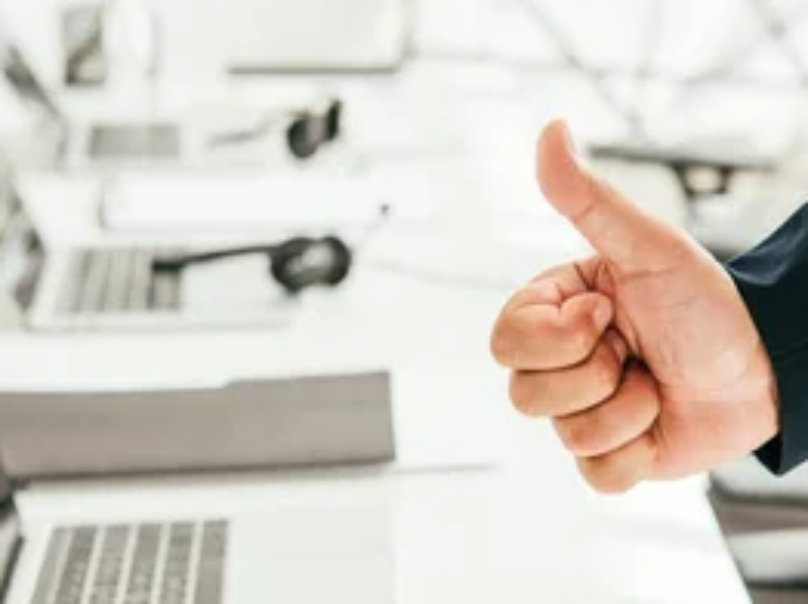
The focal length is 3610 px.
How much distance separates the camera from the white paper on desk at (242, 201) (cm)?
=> Close to 311.4 cm.
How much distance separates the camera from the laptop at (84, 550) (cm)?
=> Close to 202.1 cm.
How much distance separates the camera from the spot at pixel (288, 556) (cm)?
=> Close to 201.6 cm.
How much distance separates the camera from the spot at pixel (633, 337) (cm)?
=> Close to 175.5 cm.
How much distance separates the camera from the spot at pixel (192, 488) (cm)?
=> Close to 218.8 cm.
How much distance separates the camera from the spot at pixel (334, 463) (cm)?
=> Close to 223.7 cm.
